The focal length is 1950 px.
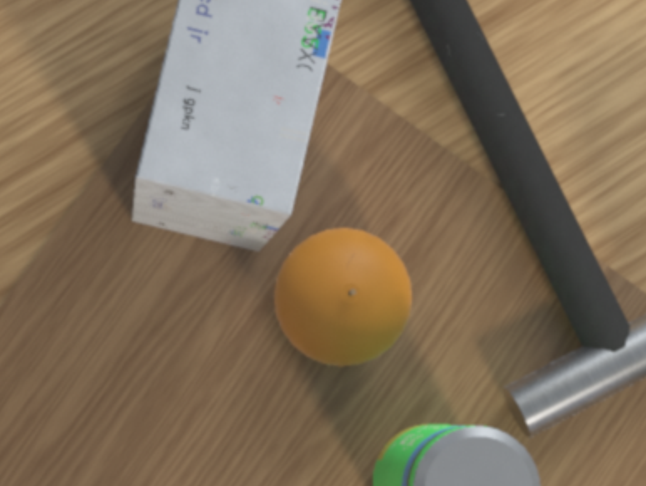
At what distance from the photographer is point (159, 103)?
756 mm

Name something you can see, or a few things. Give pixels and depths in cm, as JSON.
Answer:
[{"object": "hammer", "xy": [529, 181], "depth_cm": 91.9}]

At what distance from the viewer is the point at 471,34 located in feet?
3.026

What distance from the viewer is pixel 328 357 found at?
885 mm

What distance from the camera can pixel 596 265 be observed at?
0.923 m

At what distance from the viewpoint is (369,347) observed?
882mm

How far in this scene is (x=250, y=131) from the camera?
759 mm

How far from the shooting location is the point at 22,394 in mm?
910

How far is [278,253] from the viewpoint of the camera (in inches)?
36.56

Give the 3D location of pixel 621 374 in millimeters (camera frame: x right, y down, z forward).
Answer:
(140, 62, 915)
